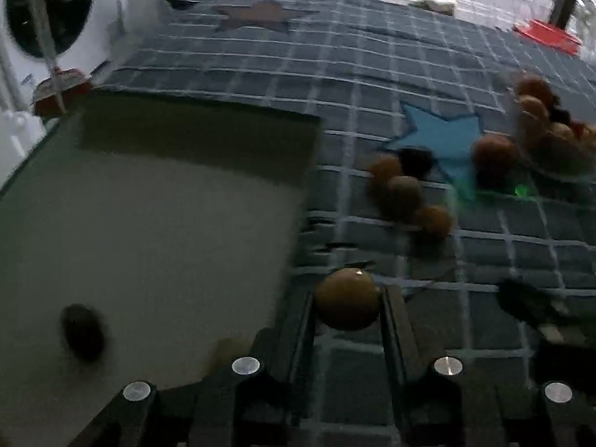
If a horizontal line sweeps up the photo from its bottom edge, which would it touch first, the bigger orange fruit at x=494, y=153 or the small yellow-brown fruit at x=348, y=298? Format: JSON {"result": "the small yellow-brown fruit"}
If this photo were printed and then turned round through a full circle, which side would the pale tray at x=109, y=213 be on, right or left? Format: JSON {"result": "left"}
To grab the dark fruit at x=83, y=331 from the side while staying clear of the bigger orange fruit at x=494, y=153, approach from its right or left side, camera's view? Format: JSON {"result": "left"}
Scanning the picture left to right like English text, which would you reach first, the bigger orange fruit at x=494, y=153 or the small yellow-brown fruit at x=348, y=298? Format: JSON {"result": "the small yellow-brown fruit"}
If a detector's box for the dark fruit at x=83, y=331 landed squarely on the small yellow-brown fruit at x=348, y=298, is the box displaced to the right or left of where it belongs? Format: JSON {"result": "right"}
